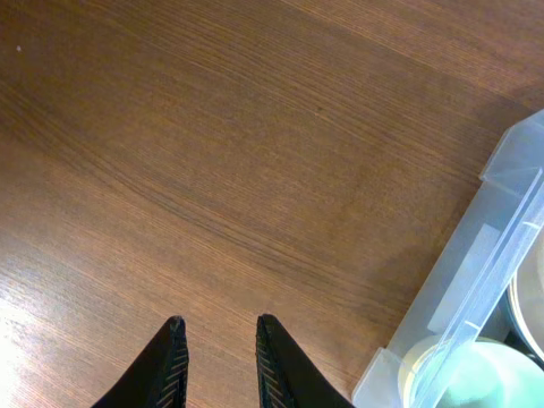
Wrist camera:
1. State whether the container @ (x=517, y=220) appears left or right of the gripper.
Right
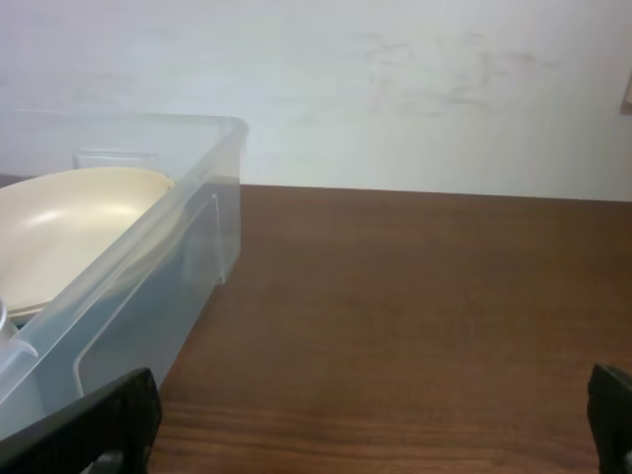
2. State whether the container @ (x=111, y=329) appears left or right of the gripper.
Left
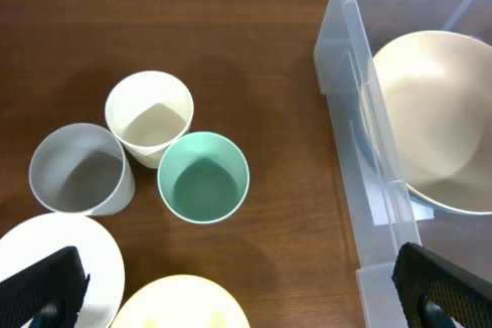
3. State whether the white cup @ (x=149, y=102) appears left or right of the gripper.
Left
